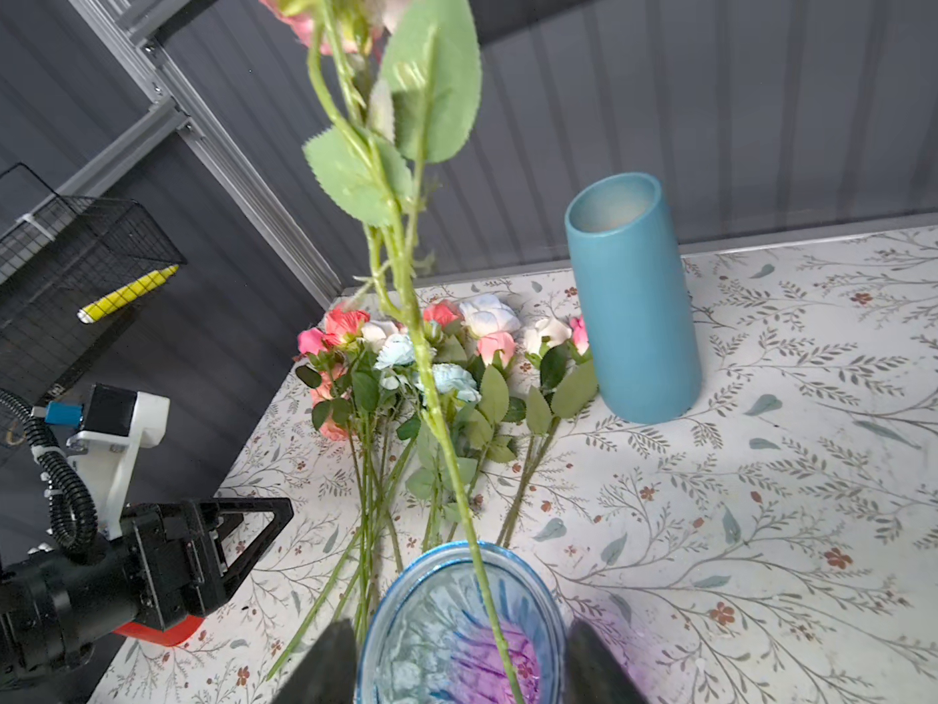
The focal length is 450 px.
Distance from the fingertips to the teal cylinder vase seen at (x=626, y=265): 296 millimeters.
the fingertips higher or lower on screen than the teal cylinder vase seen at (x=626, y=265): Lower.
